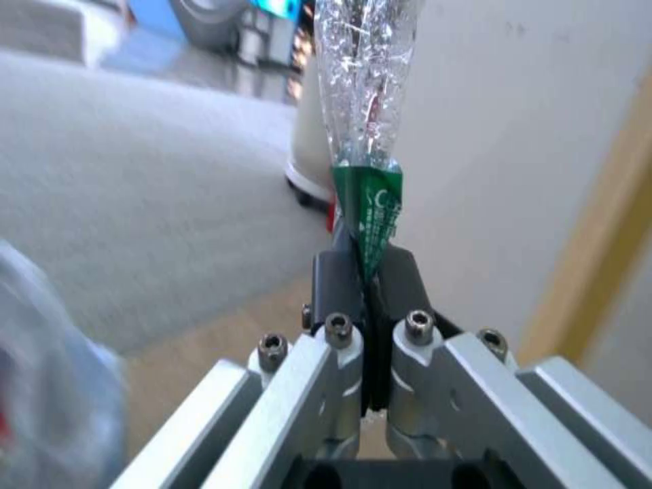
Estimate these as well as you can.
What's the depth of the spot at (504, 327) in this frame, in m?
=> 0.960 m
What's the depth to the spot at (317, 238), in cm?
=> 139.3 cm
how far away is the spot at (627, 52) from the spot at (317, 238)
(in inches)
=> 40.1 in
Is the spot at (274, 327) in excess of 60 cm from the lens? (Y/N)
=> Y
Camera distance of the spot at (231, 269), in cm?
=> 105.1 cm
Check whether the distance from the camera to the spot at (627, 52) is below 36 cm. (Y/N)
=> N
